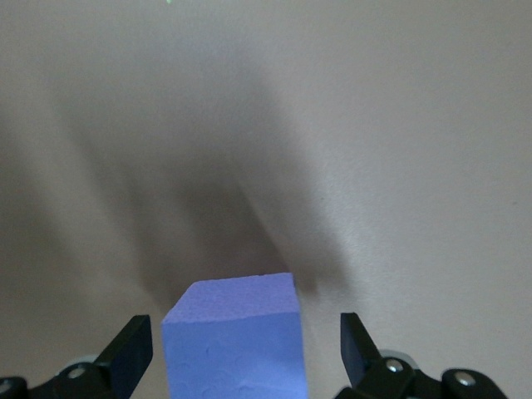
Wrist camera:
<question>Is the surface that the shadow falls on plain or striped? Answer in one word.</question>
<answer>Plain</answer>
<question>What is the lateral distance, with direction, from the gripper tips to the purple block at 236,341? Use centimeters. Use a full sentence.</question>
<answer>Lining my fingers up with the purple block at 236,341 takes a sideways move of 0.2 cm to the left.</answer>
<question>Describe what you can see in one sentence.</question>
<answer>A bluish-purple block sits between two black gripper fingers, with a soft shadow on the pale grey surface behind it.</answer>
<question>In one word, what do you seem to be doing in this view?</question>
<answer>Grasping</answer>
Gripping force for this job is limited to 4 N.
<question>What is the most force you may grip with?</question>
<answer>4 N</answer>
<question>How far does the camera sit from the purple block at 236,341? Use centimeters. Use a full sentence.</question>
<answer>In camera coordinates, the purple block at 236,341 has a depth of 13.0 cm.</answer>
